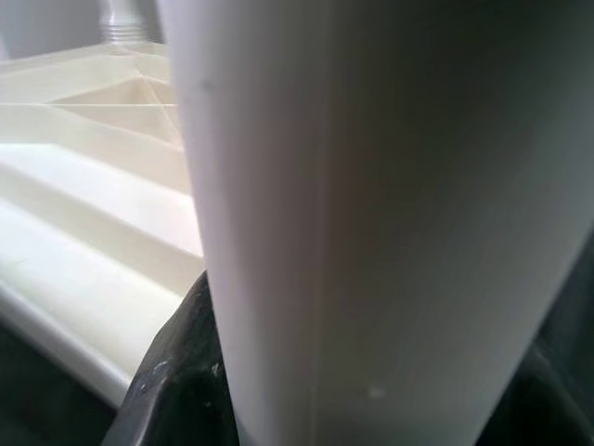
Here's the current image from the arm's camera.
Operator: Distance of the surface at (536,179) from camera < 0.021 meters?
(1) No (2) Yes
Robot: 1
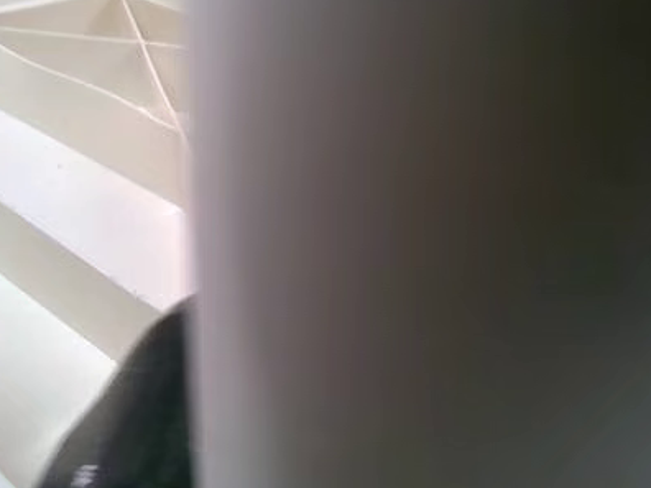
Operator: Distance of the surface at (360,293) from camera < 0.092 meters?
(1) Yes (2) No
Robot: 1
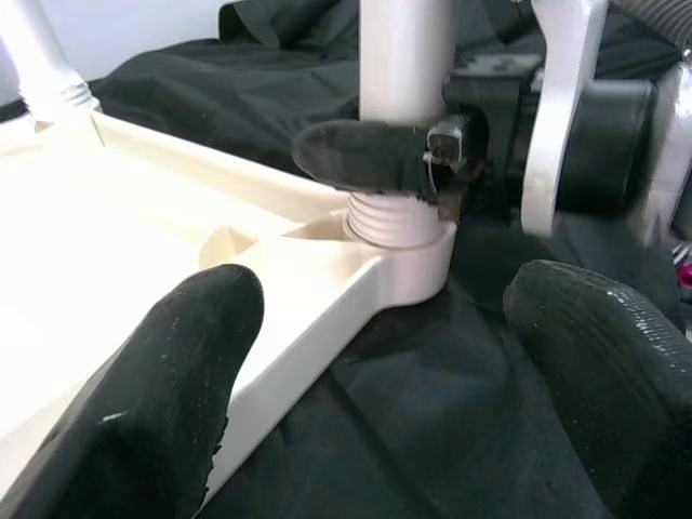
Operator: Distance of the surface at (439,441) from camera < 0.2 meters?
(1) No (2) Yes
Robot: 2
